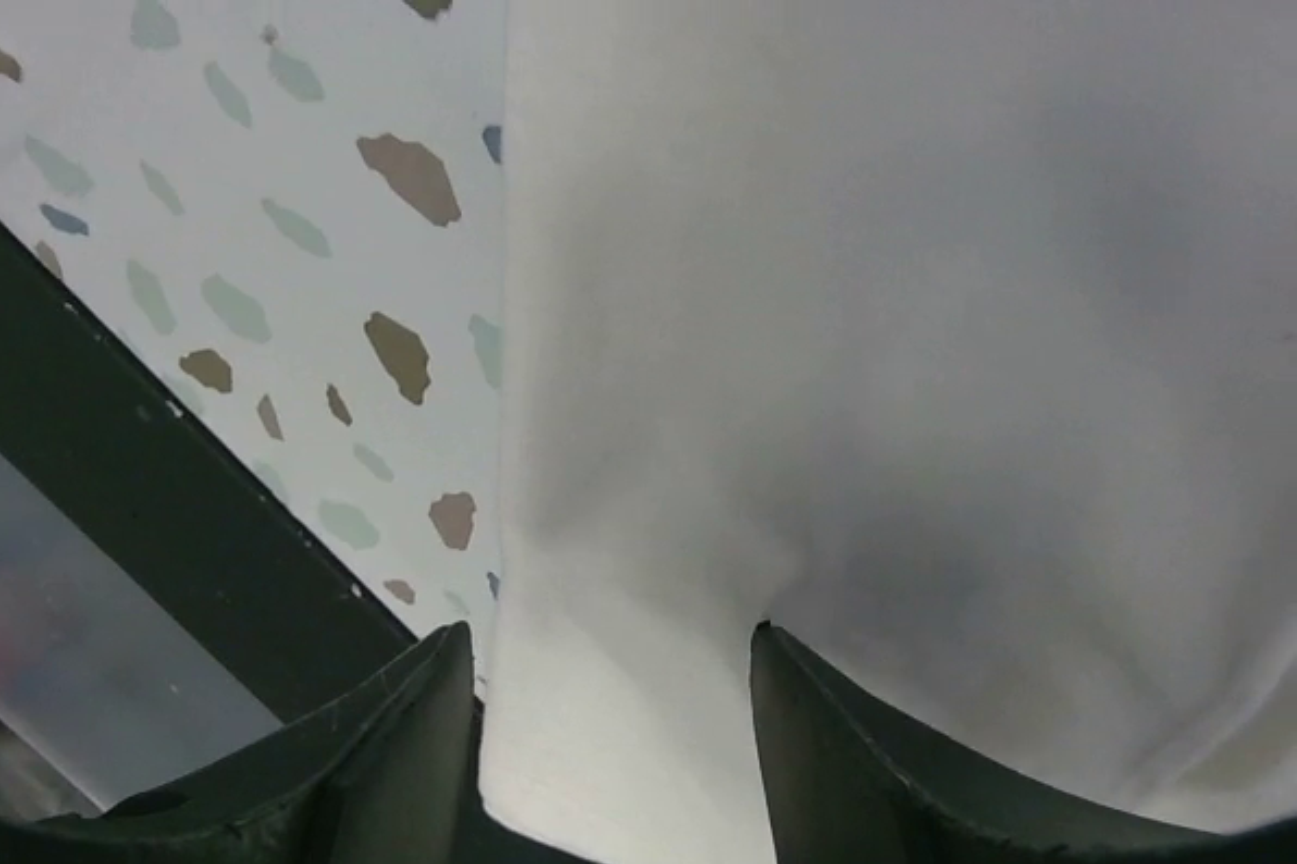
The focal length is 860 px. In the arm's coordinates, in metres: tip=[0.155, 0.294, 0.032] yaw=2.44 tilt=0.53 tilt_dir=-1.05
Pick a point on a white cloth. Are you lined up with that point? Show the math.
White cloth: at (902, 294)
Where the gripper would land: (672, 556)
Offset right in the picture ≈ 0.032 m
Offset up in the picture ≈ 0.061 m
Picture right, in the arm's axes = (cos(yaw), sin(yaw)) = (cos(2.44), sin(2.44)) = (-0.764, 0.645)
Picture up, in the arm's axes = (-sin(yaw), cos(yaw)) = (-0.645, -0.764)
Move = offset right × picture right + offset up × picture up = 0.032 × (-0.764, 0.645) + 0.061 × (-0.645, -0.764) = (-0.064, -0.026) m
Target = tip + move = (0.155, 0.294) + (-0.064, -0.026) = (0.091, 0.268) m
Length of the move = √((-0.064)² + (-0.026)²) = 0.069 m
Lined up (within 0.02 m)? 0.069 ≥ 0.02, so no
